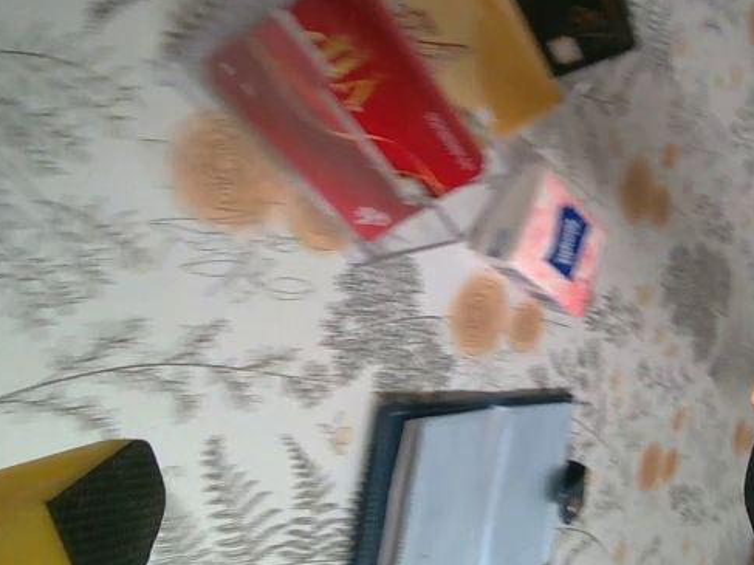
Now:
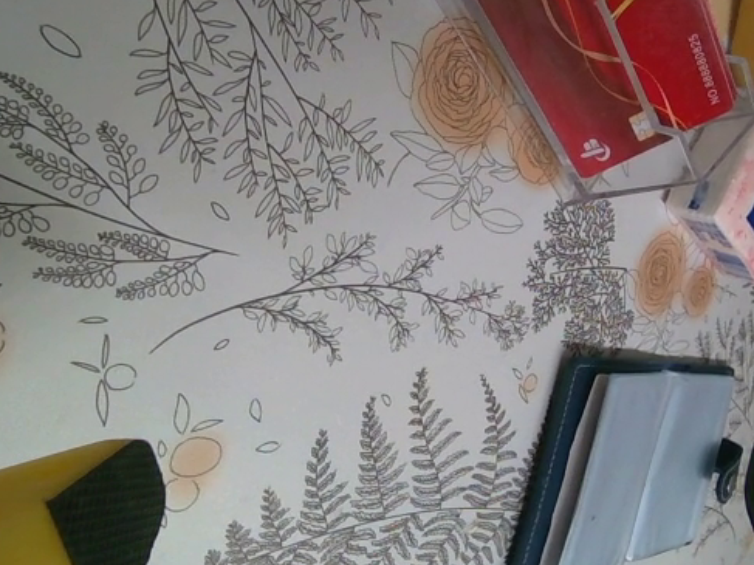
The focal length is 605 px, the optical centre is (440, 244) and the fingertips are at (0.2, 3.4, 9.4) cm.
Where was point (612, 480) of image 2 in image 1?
[443, 517]
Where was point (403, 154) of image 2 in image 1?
[170, 239]
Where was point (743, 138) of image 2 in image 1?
[532, 189]
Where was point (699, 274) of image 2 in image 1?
[522, 312]
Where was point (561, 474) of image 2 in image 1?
[381, 519]
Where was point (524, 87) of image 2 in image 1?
[291, 166]
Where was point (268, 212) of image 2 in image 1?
[17, 310]
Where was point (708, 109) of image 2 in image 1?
[459, 174]
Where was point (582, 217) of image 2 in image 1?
[382, 274]
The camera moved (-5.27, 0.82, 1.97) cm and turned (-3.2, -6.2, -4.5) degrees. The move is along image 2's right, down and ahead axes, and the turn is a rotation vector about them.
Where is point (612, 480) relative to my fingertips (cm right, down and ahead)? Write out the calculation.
In image 1: (443, 517)
Lens distortion: small
With the camera's turn undone = (443, 517) rotated by (3.2, 6.2, 4.5) degrees = (488, 480)
Disparity in x = 488 - 612 = -124 px
Pixels from centre = 488 - 440 = 48 px
Depth = (focal length * move right - pixels from centre * move ahead) / disparity = (605 * (-5.27) - 48 * 1.97) / (-124) = (-3188.35 - 94.56) / (-124) = -3282.91 / (-124) = 26.5 cm
Right of the camera = (x - centre x) * depth / focal length = (612 - 440) * 26.5 / 605 = 7.5 cm
Down from the camera = (y - centre y) * depth / focal length = (480 - 244) * 26.5 / 605 = 10.3 cm
From the fingertips = (right, down, depth) - fingertips = (7.5, 10.3, 26.5) - (0.2, 3.4, 9.4) = (7.3, 6.9, 17.1) cm
Is that point where the fingertips would close? no
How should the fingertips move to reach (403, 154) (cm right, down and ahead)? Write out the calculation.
In image 1: (170, 239)
Lens distortion: small
With the camera's turn undone = (170, 239) rotated by (3.2, 6.2, 4.5) degrees = (247, 188)
Disparity in x = 247 - 403 = -156 px
Pixels from centre = 247 - 440 = -193 px
Depth = (focal length * move right - pixels from centre * move ahead) / disparity = (605 * (-5.27) - (-193) * 1.97) / (-156) = (-3188.35 - (-380.21)) / (-156) = -2808.14 / (-156) = 18.0 cm
Right of the camera = (x - centre x) * depth / focal length = (403 - 440) * 18.0 / 605 = -1.1 cm
Down from the camera = (y - centre y) * depth / focal length = (154 - 244) * 18.0 / 605 = -2.7 cm
From the fingertips = (right, down, depth) - fingertips = (-1.1, -2.7, 18.0) - (0.2, 3.4, 9.4) = (-1.3, -6.1, 8.6) cm
Is that point where the fingertips would close? no
